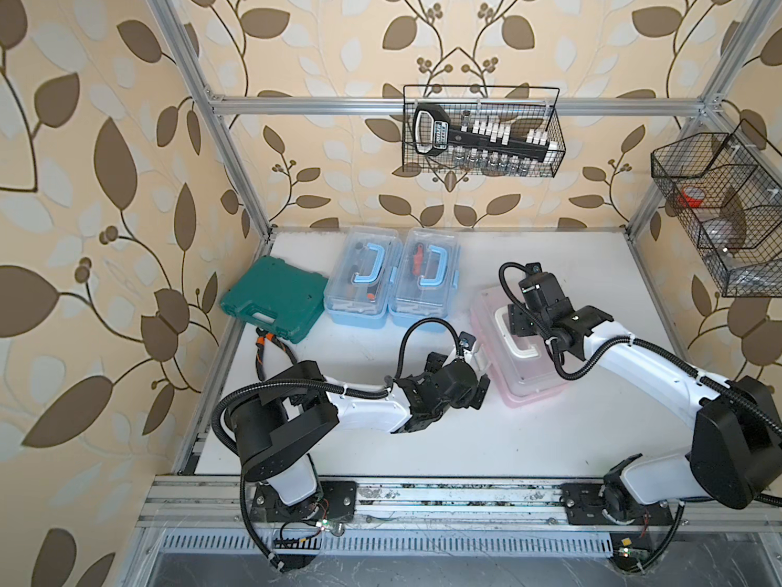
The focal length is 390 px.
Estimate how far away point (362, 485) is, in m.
0.791
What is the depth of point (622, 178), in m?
1.107
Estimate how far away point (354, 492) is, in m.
0.764
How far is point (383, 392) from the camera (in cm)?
56.9
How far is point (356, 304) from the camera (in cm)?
94.3
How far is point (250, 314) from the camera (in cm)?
100.6
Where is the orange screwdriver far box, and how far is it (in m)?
(417, 260), 1.050 m
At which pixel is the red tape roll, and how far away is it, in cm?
(692, 202), 82.8 cm
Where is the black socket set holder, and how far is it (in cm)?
(433, 132), 87.1 cm
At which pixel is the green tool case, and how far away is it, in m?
(291, 297), 1.003 m
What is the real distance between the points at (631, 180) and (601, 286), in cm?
32.1
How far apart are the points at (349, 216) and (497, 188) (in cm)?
46.5
